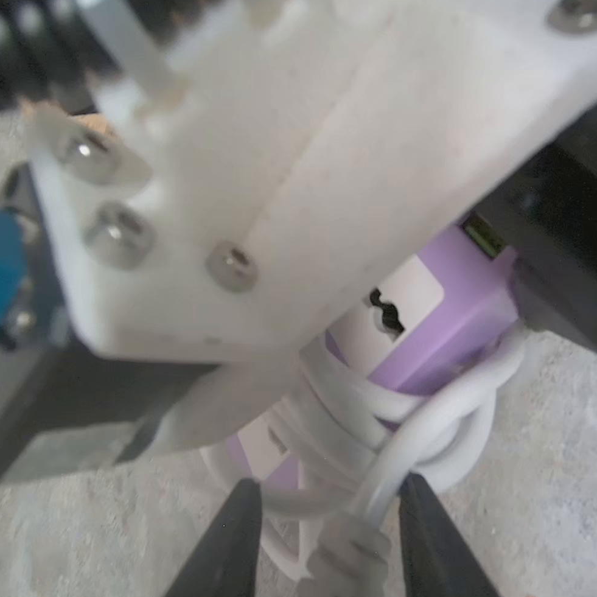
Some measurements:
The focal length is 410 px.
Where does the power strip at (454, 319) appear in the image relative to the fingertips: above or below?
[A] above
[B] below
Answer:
A
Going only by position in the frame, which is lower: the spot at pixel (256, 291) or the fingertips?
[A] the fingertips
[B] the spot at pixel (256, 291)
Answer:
A
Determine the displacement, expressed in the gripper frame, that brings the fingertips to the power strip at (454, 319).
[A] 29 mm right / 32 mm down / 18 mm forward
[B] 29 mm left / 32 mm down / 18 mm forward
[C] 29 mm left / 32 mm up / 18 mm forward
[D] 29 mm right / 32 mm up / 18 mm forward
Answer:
D
